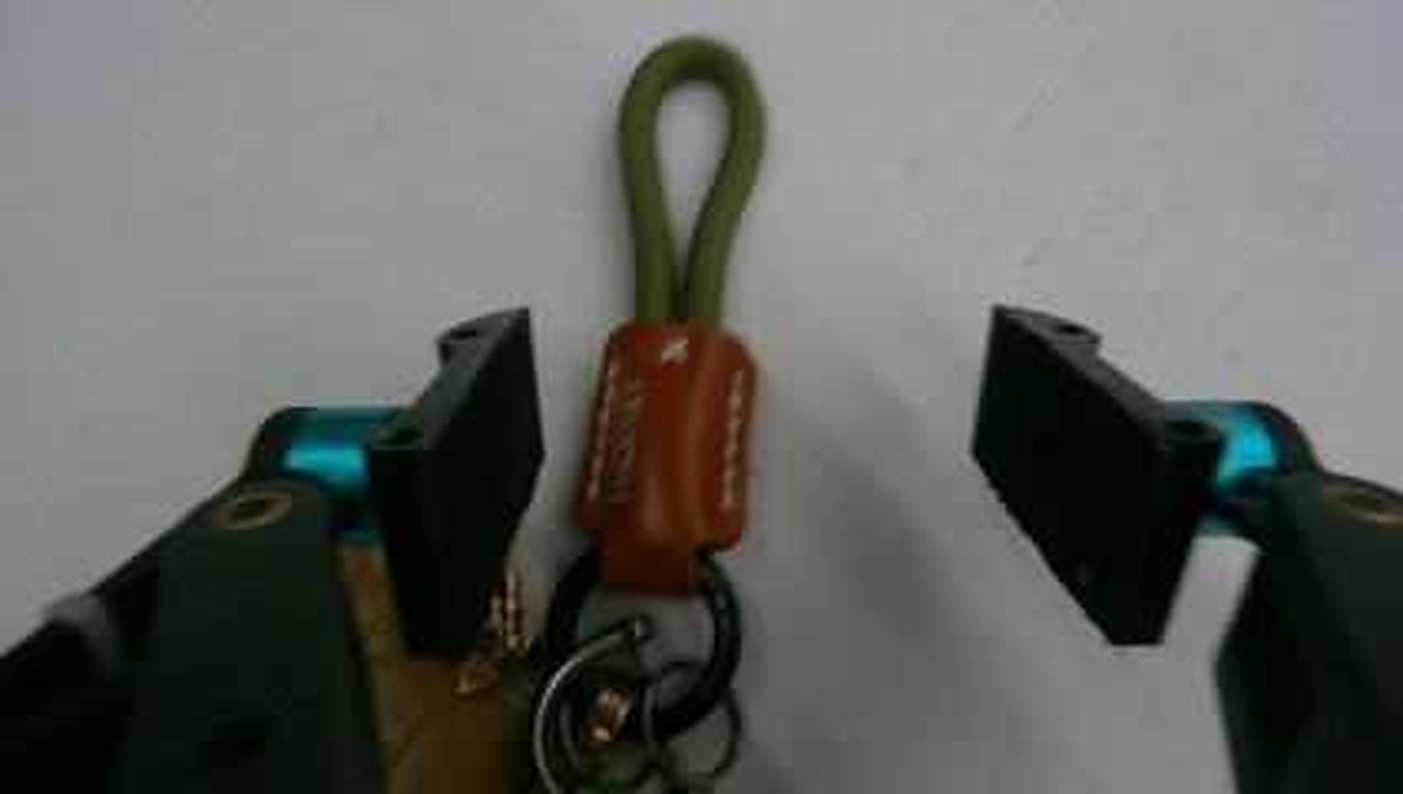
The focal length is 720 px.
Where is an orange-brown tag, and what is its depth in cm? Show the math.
Position in the image: (660, 491)
Edges: (653, 589), (674, 325)
Apparent span = √((674 - 653)² + (589 - 325)²) = 265 px
True span ≈ 3.8 cm
Depth = focal length × true span / apparent span = 720 × 3.8 / 265 = 10.3 cm
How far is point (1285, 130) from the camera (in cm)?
14.3
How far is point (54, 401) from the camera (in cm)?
11.3
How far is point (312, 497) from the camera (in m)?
0.07
